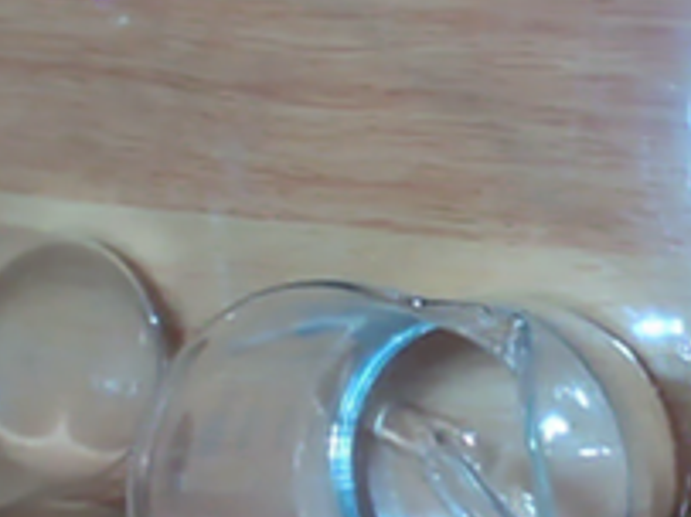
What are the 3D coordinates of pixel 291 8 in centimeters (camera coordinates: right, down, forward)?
(-1.5, -6.7, 41.2)

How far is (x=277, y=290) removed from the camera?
40.0 cm

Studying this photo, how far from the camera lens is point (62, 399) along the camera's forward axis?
43.8 centimetres

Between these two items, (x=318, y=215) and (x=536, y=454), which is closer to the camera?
(x=536, y=454)

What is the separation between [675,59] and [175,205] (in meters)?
0.142

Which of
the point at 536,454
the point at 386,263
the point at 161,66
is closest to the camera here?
the point at 536,454

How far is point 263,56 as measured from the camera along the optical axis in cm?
41.5

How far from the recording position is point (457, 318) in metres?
0.375

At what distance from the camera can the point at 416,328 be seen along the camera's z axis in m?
0.370

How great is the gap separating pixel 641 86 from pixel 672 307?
54 millimetres

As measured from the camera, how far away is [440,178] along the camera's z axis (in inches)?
15.42

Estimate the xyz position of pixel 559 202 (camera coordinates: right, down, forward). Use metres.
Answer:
(0.053, -0.014, 0.378)

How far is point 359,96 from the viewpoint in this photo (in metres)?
0.402

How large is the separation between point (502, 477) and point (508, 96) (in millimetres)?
95

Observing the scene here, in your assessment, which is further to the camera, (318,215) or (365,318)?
(318,215)

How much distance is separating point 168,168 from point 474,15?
0.317 ft

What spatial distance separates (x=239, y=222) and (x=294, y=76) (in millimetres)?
42

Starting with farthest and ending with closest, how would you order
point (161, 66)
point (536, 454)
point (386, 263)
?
1. point (161, 66)
2. point (386, 263)
3. point (536, 454)

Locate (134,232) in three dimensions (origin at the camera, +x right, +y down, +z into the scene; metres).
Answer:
(-0.059, -0.007, 0.430)

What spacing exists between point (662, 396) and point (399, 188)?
8.5cm

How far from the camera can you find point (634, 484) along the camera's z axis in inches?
13.79

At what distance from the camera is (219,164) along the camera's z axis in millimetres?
419
